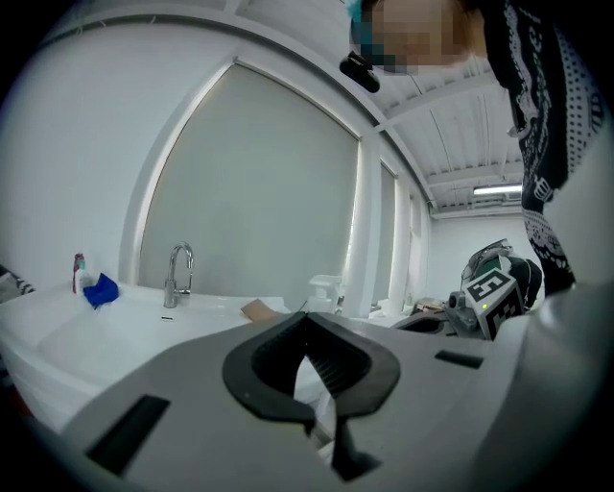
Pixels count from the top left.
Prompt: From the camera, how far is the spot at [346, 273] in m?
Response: 1.393 m

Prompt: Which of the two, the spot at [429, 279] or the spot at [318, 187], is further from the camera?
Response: the spot at [429, 279]

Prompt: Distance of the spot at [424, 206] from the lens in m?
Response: 2.764 m

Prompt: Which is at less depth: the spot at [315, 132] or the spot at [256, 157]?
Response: the spot at [256, 157]

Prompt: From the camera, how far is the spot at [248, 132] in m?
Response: 0.809 m

